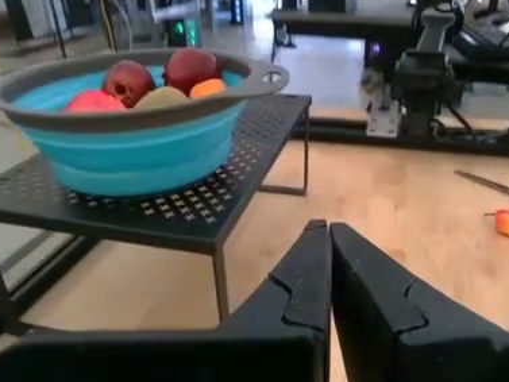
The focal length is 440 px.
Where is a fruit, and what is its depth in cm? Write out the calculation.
Pixel: (192, 68)
Edges: (164, 81), (213, 56)
Apparent size = √((213 - 164)² + (81 - 56)²) = 55 px
Physical size ≈ 4.9 cm
Depth = focal length · physical size / apparent size = 440 · 4.9 / 55 = 39.2 cm
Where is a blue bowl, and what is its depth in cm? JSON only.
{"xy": [132, 151], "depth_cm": 28.2}
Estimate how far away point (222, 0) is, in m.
5.20
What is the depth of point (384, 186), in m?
0.61
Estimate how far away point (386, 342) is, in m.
0.06
